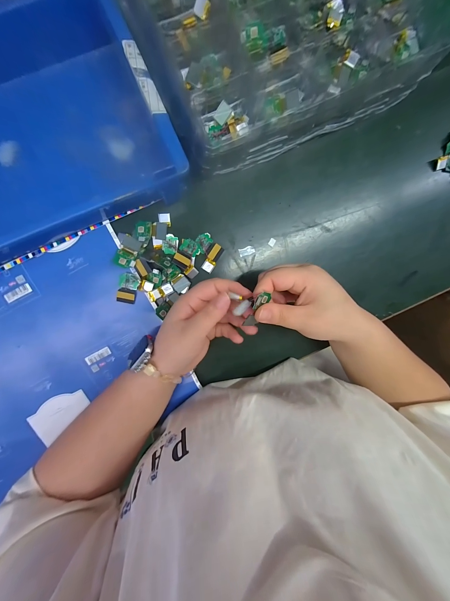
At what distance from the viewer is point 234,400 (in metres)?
0.244

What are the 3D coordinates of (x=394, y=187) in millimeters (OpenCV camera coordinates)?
(242, -162, 318)

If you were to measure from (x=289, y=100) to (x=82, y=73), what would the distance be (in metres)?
0.246

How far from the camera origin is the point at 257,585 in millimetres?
150

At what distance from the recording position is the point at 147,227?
28.3 cm

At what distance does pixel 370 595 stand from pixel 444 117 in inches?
20.51

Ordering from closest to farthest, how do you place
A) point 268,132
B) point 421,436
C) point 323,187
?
point 421,436
point 268,132
point 323,187

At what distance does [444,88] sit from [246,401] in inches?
19.68

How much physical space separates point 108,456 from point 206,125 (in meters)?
0.374

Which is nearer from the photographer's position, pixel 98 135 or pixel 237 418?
pixel 237 418

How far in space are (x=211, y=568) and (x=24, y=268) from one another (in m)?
0.342

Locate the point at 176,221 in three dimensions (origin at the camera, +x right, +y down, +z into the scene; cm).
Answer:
(-6.3, -10.4, 29.2)

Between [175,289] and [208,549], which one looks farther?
[175,289]

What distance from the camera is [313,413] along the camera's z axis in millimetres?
214

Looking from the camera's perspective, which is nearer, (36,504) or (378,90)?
(36,504)

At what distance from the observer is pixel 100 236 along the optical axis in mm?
277

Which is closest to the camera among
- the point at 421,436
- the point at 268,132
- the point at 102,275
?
the point at 421,436

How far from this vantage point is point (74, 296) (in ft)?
0.946

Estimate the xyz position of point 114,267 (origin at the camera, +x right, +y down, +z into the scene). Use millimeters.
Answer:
(-137, -42, 279)

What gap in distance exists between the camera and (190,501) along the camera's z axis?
0.572 ft

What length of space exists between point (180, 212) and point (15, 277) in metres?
0.218

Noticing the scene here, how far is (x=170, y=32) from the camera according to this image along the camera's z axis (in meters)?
0.232

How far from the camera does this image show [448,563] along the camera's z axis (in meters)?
0.140
